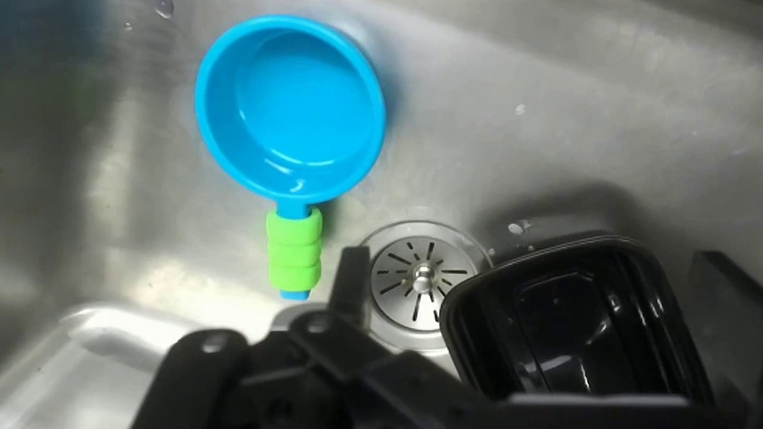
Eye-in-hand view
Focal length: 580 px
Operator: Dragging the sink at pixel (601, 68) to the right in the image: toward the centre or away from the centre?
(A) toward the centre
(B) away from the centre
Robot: B
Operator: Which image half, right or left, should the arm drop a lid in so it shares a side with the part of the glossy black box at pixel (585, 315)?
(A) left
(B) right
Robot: B
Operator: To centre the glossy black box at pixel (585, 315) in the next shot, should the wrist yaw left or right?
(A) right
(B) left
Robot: A
